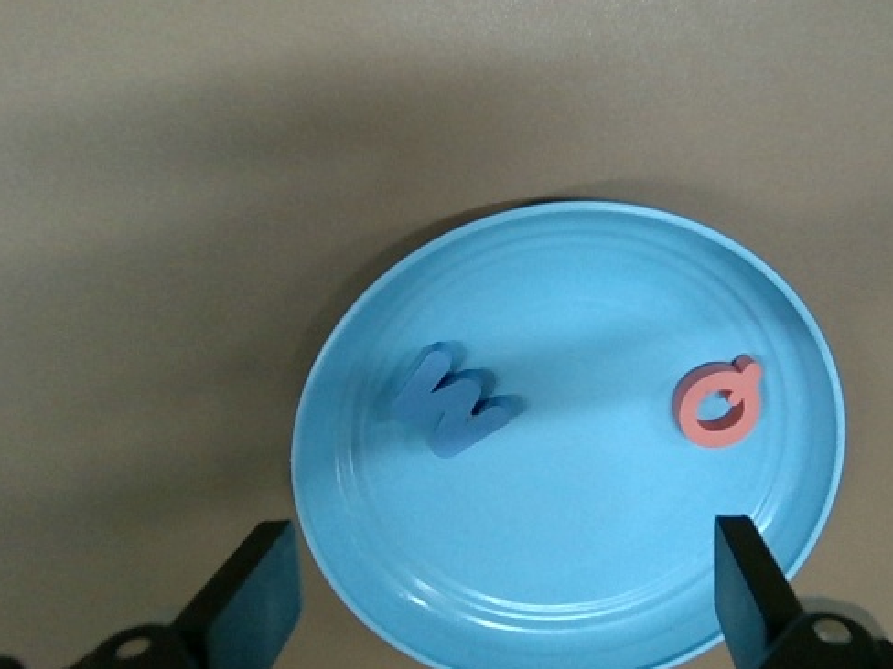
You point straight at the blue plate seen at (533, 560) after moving 0.3 centimetres to the right and 7.1 centimetres down.
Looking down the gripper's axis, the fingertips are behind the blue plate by 11.3 centimetres.
